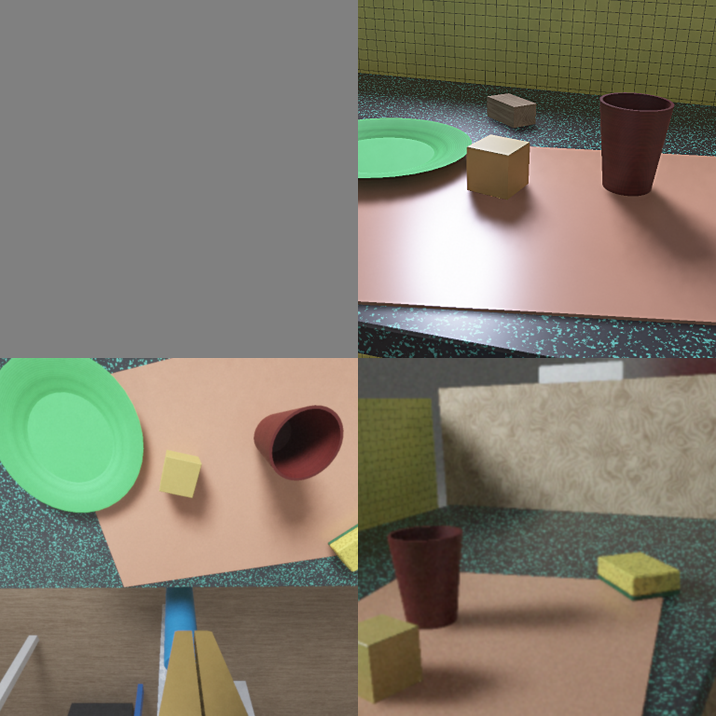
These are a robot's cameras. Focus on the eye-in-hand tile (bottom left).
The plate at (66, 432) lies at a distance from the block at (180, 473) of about 171mm.
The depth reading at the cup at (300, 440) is 318mm.
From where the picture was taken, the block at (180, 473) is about 315mm away.
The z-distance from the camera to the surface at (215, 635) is 1867mm.
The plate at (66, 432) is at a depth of 324mm.
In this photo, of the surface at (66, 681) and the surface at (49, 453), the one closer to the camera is the surface at (49, 453).
